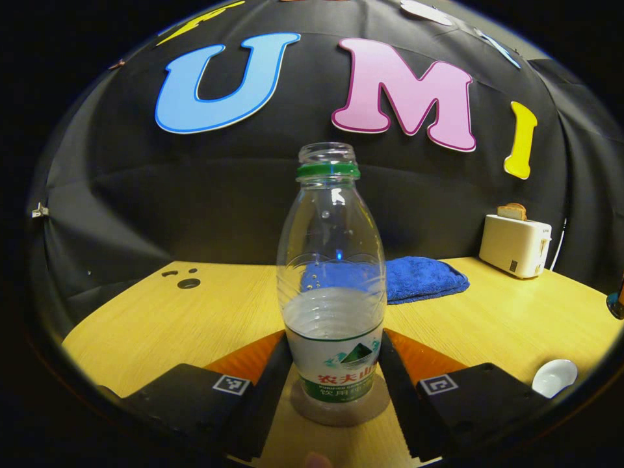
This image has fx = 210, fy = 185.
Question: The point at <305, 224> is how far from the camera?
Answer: roughly 9.9 cm

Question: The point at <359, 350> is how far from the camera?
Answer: roughly 9.5 cm

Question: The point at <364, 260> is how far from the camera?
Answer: roughly 9.6 cm

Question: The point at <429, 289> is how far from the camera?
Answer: roughly 32.7 cm

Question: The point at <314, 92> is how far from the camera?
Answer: roughly 31.0 cm

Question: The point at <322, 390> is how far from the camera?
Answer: roughly 10.6 cm

